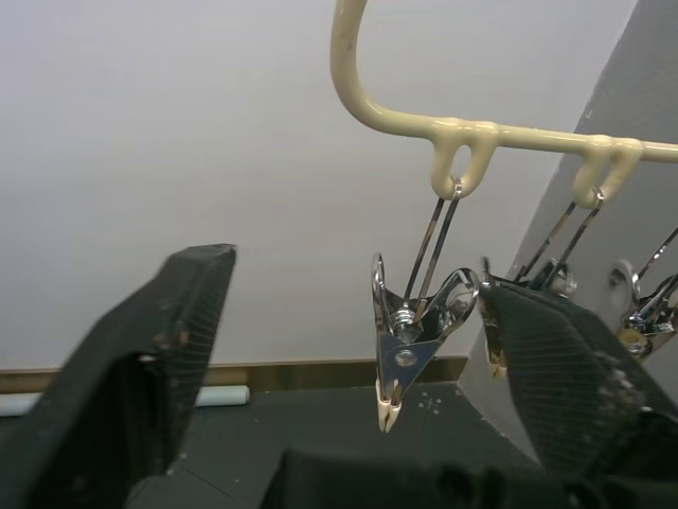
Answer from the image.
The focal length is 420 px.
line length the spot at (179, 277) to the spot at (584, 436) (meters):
0.076
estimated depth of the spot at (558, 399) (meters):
0.077
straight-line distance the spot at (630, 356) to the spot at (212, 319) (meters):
0.077
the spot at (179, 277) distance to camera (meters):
0.077
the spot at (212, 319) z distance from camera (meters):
0.086
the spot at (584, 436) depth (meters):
0.070
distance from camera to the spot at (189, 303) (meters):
0.071
